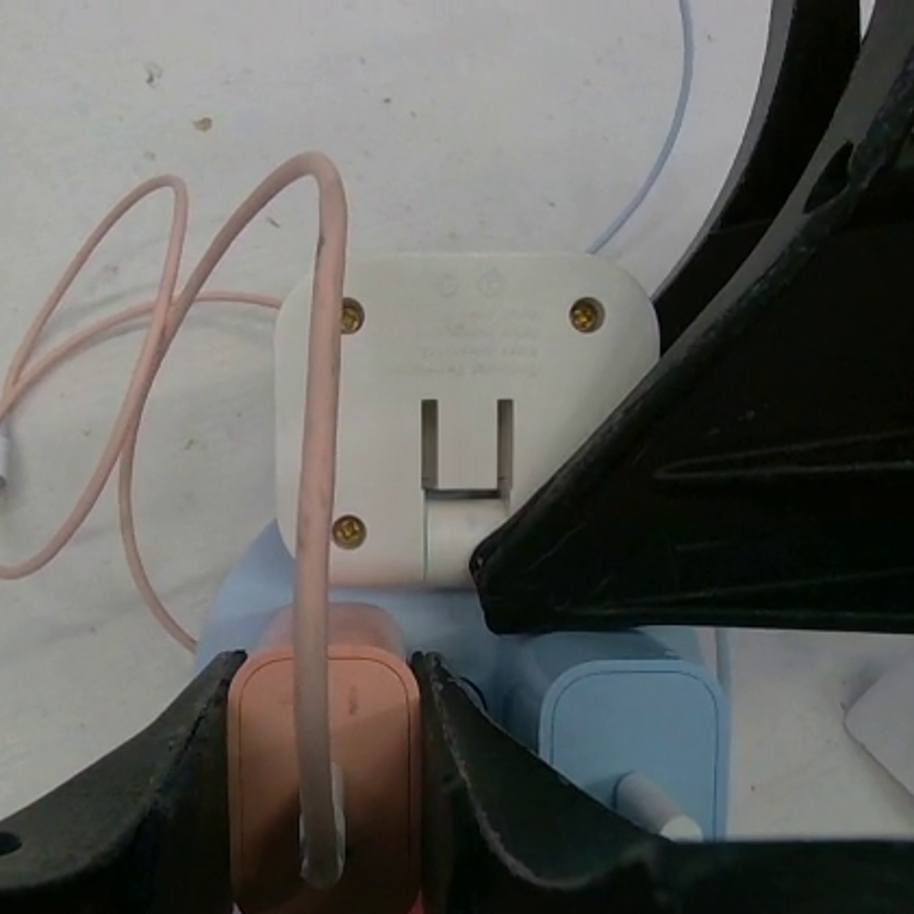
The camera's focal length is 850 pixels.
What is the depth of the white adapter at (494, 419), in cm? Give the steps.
Physical size ≈ 4.6 cm
Opposite edges: (494, 255), (494, 526)
Apparent size = 526 - 255 = 271 px
Depth = focal length · physical size / apparent size = 850 · 4.6 / 271 = 14.4 cm
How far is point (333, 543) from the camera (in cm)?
14.2
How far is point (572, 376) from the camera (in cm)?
14.4
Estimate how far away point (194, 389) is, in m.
0.28
